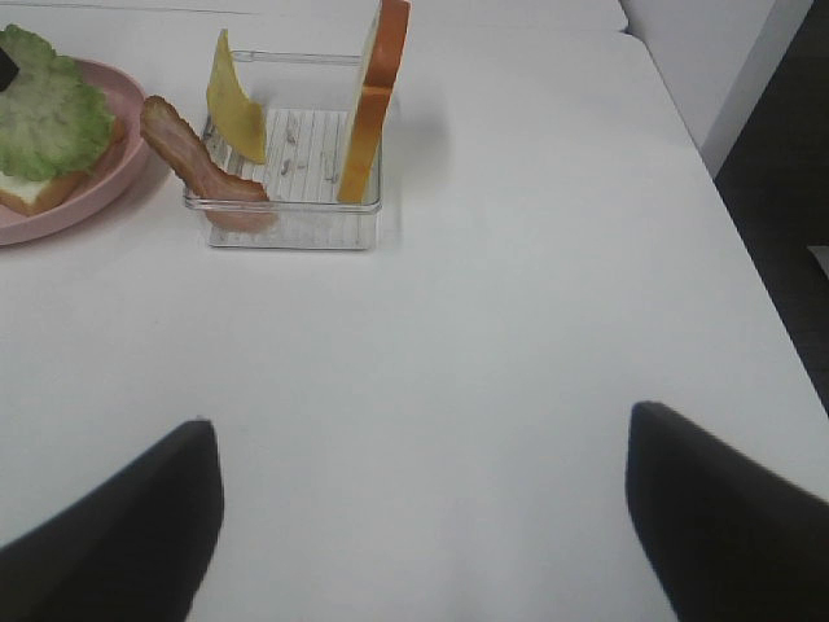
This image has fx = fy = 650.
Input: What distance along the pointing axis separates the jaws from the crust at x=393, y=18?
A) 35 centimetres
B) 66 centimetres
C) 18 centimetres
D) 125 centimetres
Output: A
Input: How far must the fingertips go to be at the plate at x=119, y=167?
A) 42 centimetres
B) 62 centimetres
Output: A
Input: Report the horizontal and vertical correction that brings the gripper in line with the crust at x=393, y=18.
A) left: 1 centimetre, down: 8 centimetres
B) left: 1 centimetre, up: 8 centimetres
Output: B
